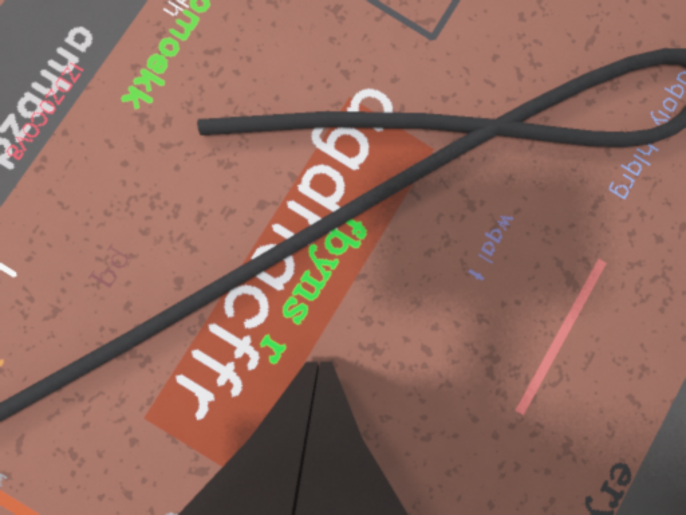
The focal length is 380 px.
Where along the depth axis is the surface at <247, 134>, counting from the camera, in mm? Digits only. 132
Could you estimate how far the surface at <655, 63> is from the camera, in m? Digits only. 0.136
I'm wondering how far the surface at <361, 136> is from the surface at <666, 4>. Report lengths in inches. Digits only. 5.0
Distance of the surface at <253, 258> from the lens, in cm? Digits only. 12.6
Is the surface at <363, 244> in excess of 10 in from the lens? no
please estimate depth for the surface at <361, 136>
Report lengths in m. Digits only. 0.134
